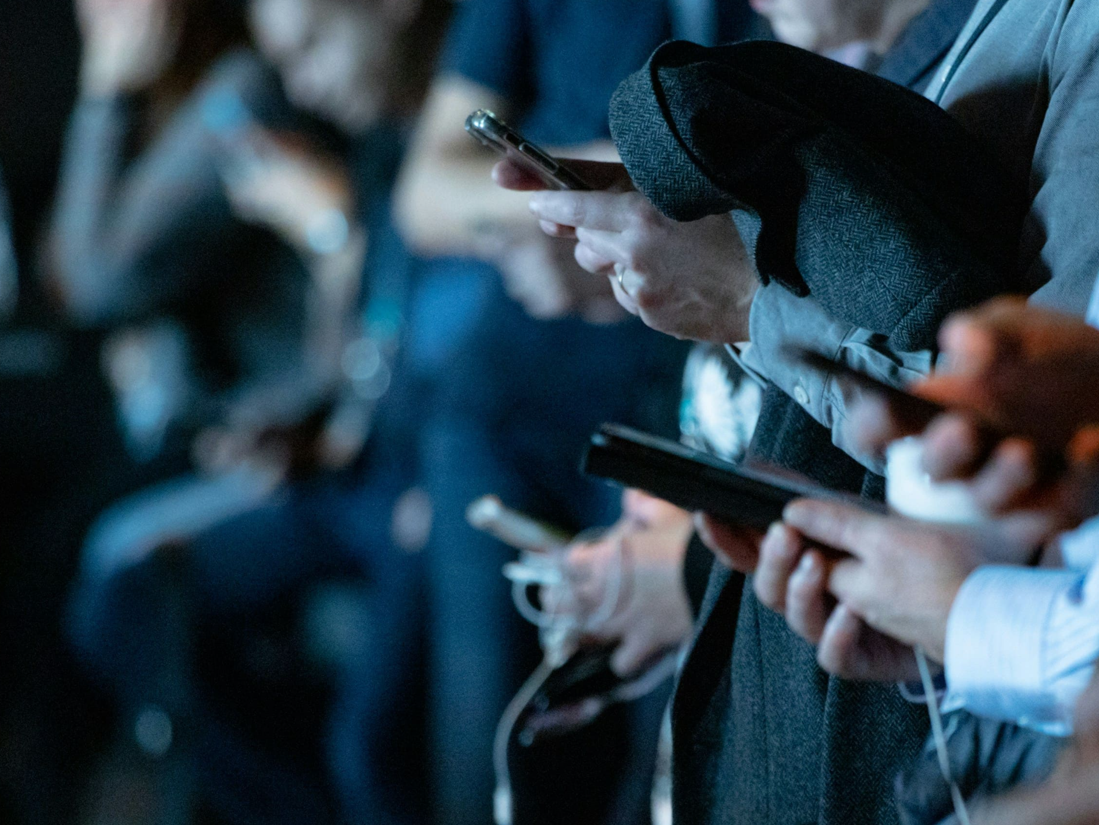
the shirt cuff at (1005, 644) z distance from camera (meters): 0.890
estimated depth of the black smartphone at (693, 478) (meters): 0.963
